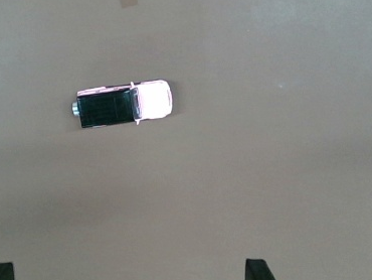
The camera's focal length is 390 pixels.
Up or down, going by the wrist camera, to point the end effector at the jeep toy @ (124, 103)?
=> up
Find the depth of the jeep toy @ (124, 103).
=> 52 cm
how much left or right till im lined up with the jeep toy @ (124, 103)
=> left: 3 cm
